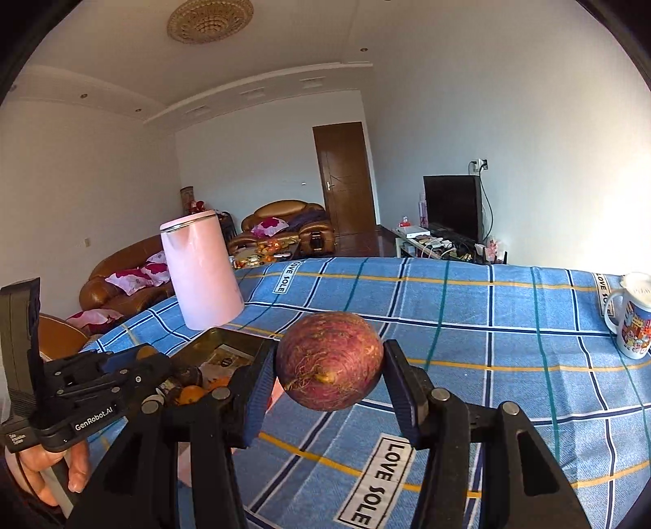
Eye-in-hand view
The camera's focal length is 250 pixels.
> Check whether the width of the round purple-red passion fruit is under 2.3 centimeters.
no
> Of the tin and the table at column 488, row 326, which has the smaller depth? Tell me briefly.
The table is in front.
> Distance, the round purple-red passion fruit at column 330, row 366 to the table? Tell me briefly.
That's roughly 30.7 centimeters.
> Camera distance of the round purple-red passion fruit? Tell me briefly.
Its depth is about 8.9 centimeters.
